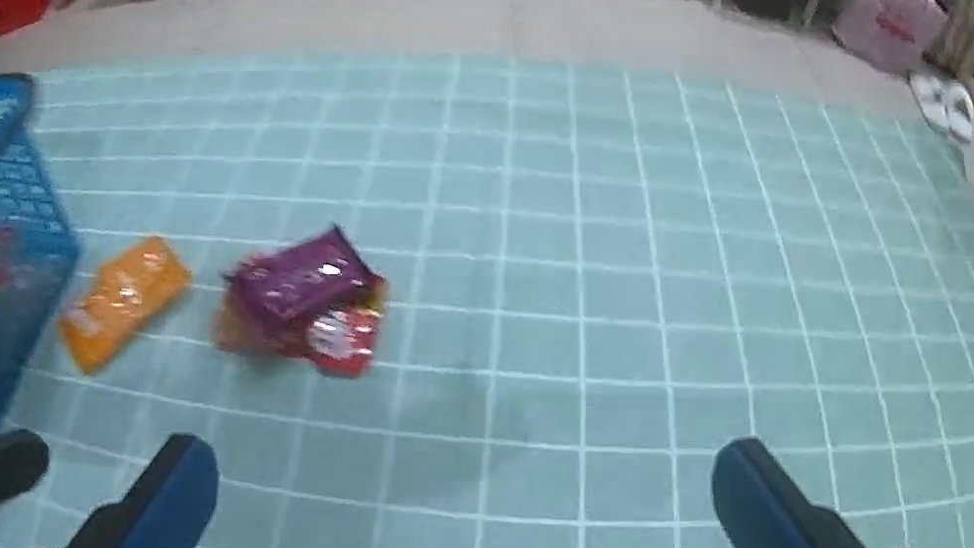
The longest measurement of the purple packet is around 66 mm.
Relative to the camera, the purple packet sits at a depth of 298 mm.
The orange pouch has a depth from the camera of 306 mm.
